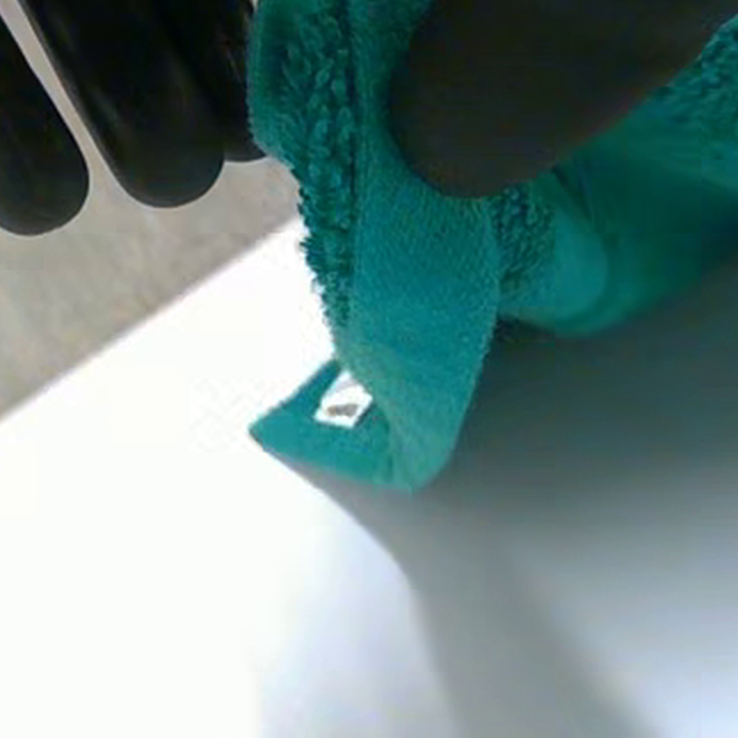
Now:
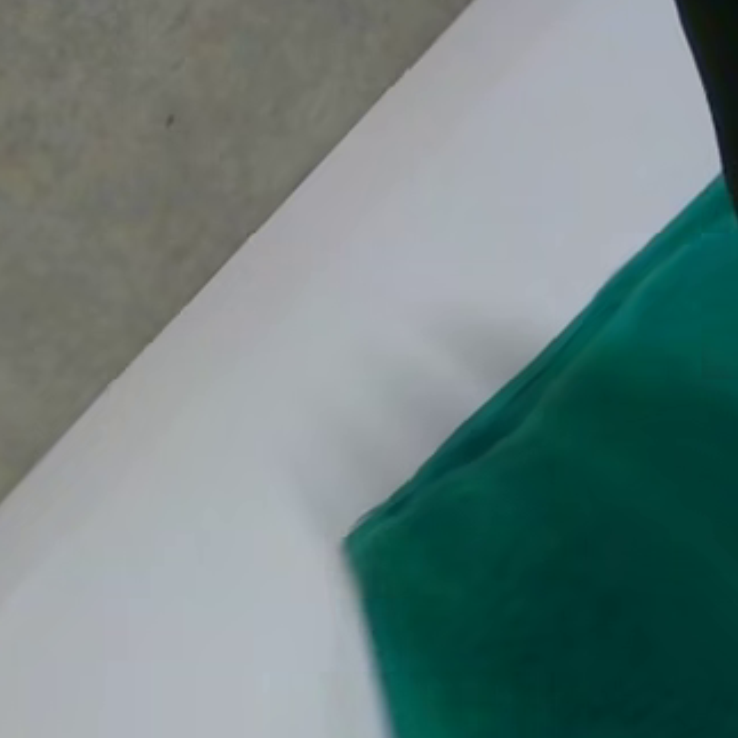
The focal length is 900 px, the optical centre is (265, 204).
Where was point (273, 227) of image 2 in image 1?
[286, 237]
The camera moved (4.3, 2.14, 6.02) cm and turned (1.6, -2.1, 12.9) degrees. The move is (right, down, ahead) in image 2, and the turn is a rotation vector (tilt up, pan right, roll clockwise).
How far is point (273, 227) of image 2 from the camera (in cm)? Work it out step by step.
In image 1: (286, 237)
Lens distortion: small
With the camera's turn undone = (286, 237) rotated by (-1.6, 2.1, -12.9) degrees = (329, 253)
Parallax in x = 329 - 273 = 56 px
Pixels from centre = 329 - 265 = 64 px
Depth = (focal length * move right - pixels from centre * move ahead) / parallax = (900 * 4.3 - 64 * 6.02) / 56 = (3870 - 385.28) / 56 = 3484.72 / 56 = 62.2 cm
